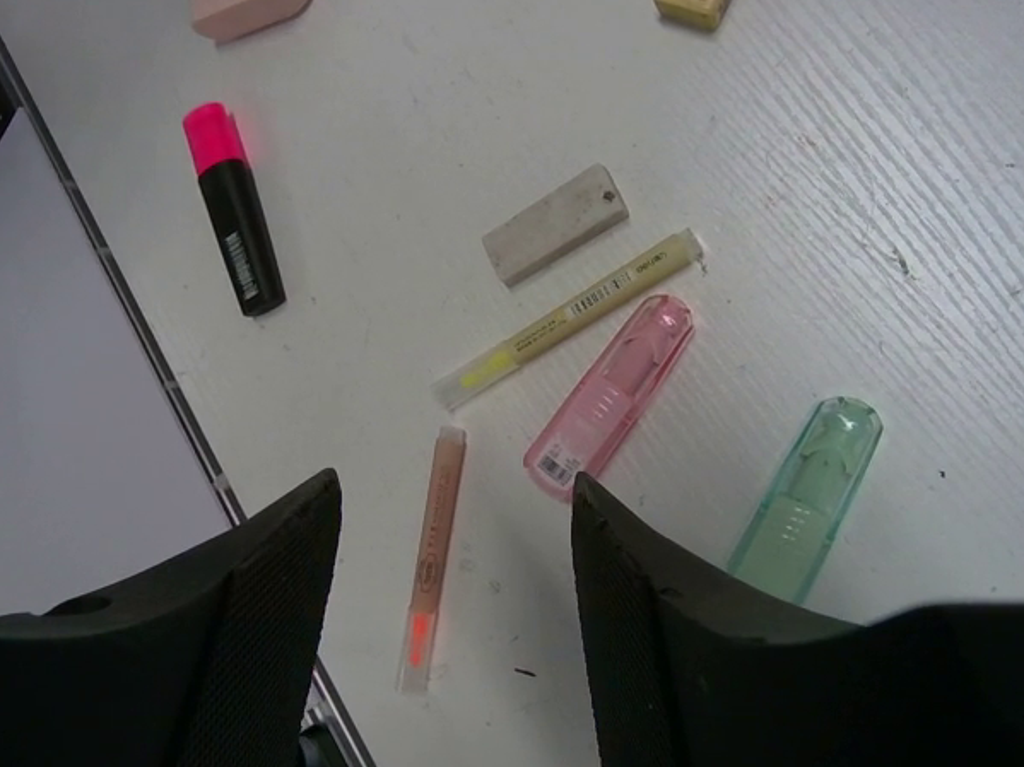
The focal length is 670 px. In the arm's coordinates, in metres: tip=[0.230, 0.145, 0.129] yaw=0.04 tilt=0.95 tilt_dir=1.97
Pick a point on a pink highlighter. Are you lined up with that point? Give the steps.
Pink highlighter: at (594, 419)
Spot straight below the gripper: (597, 452)
Gap right in the image ~ -0.002 m
Gap up in the image ~ 0.012 m
Image right, in the arm's axes = (cos(yaw), sin(yaw)) = (cos(0.04), sin(0.04)) = (0.999, 0.040)
Image up, in the arm's axes = (-sin(yaw), cos(yaw)) = (-0.040, 0.999)
Move = gap right * image right + gap up * image up = -0.002 * (0.999, 0.040) + 0.012 * (-0.040, 0.999) = (-0.002, 0.012) m
Goal = tip + move = (0.230, 0.145) + (-0.002, 0.012) = (0.228, 0.157) m
Distance to move = sqrt((-0.002)**2 + 0.012**2) = 0.012 m
Lined up (within 0.02 m)? 0.012 < 0.02, so yes
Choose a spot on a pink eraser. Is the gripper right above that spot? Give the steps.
Pink eraser: at (226, 16)
Spot straight below the gripper: (597, 452)
Gap right in the image ~ -0.178 m
Gap up in the image ~ 0.199 m
Image right, in the arm's axes = (cos(yaw), sin(yaw)) = (cos(0.04), sin(0.04)) = (0.999, 0.040)
Image up, in the arm's axes = (-sin(yaw), cos(yaw)) = (-0.040, 0.999)
Move = gap right * image right + gap up * image up = -0.178 * (0.999, 0.040) + 0.199 * (-0.040, 0.999) = (-0.186, 0.192) m
Goal = tip + move = (0.230, 0.145) + (-0.186, 0.192) = (0.044, 0.337) m
Distance to move = sqrt((-0.186)**2 + 0.192**2) = 0.267 m
Lined up (within 0.02 m)? 0.267 >= 0.02, so no
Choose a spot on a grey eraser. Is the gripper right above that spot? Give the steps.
Grey eraser: at (587, 205)
Spot straight below the gripper: (597, 452)
Gap right in the image ~ -0.004 m
Gap up in the image ~ 0.090 m
Image right, in the arm's axes = (cos(yaw), sin(yaw)) = (cos(0.04), sin(0.04)) = (0.999, 0.040)
Image up, in the arm's axes = (-sin(yaw), cos(yaw)) = (-0.040, 0.999)
Move = gap right * image right + gap up * image up = -0.004 * (0.999, 0.040) + 0.090 * (-0.040, 0.999) = (-0.008, 0.090) m
Goal = tip + move = (0.230, 0.145) + (-0.008, 0.090) = (0.222, 0.235) m
Distance to move = sqrt((-0.008)**2 + 0.090**2) = 0.090 m
Lined up (within 0.02 m)? 0.090 >= 0.02, so no
